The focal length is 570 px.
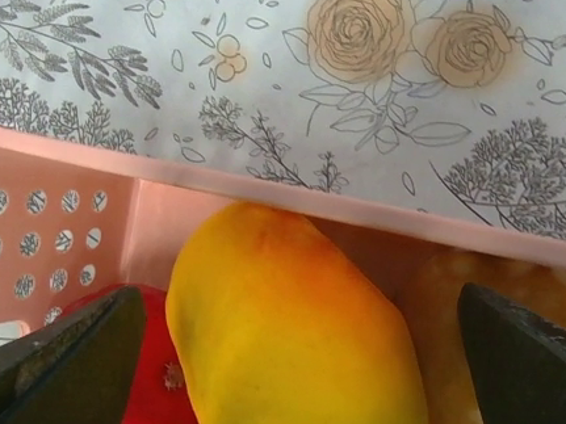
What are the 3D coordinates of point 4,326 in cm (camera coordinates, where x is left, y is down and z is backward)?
(9.6, 4.0, -19.8)

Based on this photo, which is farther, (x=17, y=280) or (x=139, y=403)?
(x=17, y=280)

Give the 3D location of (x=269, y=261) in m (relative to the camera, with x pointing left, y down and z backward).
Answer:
(0.003, 0.013, -0.142)

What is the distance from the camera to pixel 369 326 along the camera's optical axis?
13.1 cm

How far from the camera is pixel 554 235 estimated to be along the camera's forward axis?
0.190 m

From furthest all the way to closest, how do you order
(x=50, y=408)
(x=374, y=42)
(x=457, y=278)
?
(x=374, y=42) > (x=457, y=278) > (x=50, y=408)

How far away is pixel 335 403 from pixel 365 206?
0.043 metres

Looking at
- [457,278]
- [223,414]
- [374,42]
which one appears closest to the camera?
[223,414]

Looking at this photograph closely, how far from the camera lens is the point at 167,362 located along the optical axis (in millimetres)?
172

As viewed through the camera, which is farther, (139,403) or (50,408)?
(139,403)

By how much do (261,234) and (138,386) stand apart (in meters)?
0.060

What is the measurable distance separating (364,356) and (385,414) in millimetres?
13

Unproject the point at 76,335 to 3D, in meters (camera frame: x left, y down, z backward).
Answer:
(0.039, 0.023, -0.107)

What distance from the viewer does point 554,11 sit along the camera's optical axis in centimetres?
18.8

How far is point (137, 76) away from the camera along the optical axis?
24.0cm

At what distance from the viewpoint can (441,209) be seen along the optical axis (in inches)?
7.94

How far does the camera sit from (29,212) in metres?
0.189

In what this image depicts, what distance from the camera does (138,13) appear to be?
9.38 inches

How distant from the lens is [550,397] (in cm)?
9.2

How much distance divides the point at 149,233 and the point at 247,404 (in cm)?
12.7

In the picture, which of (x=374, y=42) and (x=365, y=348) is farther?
(x=374, y=42)

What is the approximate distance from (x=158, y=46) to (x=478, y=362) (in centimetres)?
17.6

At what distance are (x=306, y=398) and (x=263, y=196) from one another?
4.7 centimetres
